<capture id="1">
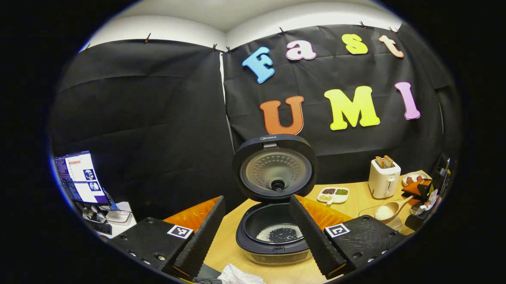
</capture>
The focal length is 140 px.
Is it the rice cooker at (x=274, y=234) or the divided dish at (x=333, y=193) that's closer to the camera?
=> the rice cooker
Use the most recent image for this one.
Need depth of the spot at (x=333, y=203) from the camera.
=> 44.6cm
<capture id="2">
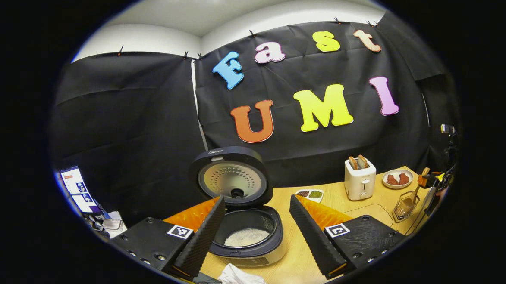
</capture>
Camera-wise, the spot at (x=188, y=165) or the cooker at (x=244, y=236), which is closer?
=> the cooker at (x=244, y=236)
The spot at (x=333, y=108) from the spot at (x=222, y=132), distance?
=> 74.1cm
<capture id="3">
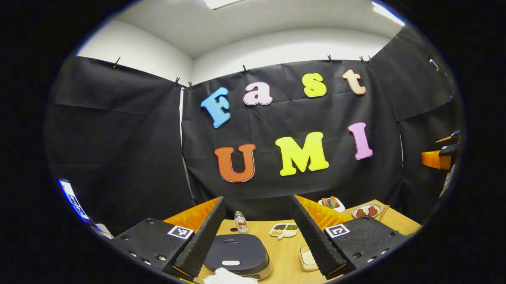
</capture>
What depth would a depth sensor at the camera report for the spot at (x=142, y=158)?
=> 68.5cm
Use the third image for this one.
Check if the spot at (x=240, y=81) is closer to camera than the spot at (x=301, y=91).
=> no
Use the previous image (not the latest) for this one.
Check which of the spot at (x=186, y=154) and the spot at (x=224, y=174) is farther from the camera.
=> the spot at (x=186, y=154)
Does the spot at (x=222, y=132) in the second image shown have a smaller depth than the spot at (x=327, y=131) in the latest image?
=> no
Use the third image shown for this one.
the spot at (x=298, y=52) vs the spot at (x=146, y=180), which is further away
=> the spot at (x=298, y=52)
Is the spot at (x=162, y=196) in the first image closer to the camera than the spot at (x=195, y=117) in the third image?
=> yes
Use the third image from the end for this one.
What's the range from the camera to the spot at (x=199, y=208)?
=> 11.2cm
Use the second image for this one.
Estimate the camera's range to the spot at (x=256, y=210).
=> 35.8cm
